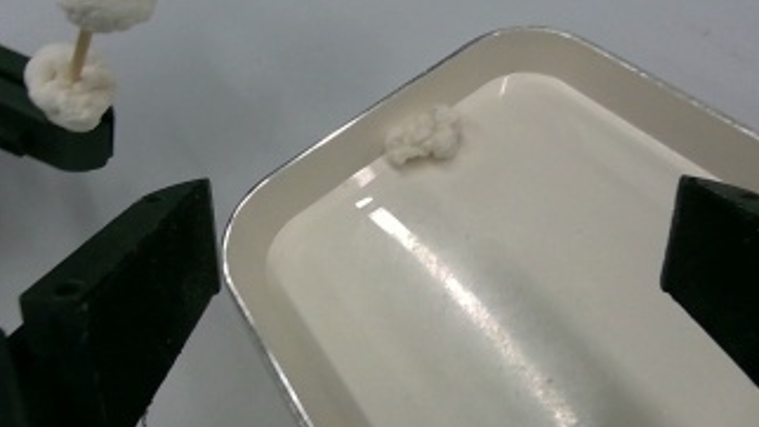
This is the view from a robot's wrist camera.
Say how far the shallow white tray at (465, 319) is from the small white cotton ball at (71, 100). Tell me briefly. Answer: Close to 12.4 centimetres.
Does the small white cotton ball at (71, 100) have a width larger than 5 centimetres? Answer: No.
